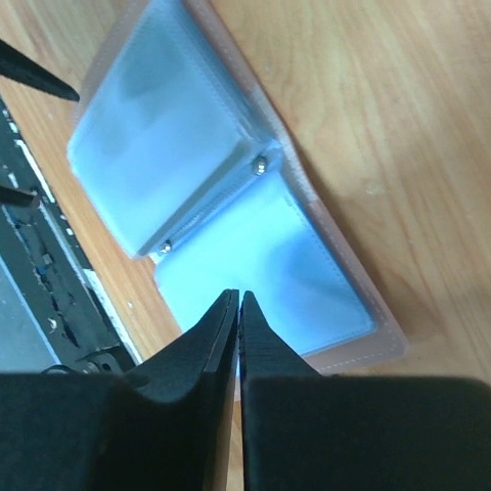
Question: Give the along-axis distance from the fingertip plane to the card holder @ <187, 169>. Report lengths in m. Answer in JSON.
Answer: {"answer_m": 0.04}

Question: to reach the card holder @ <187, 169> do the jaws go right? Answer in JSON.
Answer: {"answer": false}

